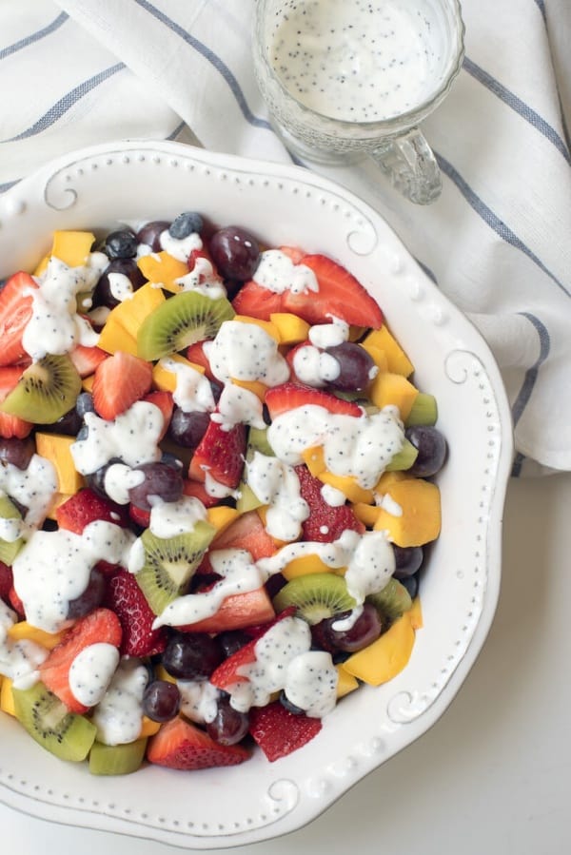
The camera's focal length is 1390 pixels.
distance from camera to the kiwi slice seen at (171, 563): 0.482 m
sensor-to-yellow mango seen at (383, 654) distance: 0.501 m
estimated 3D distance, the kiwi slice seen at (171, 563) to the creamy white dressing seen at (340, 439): 0.072 m
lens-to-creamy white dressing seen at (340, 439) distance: 0.485 m
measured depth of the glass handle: 0.515 m
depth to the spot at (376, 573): 0.491 m
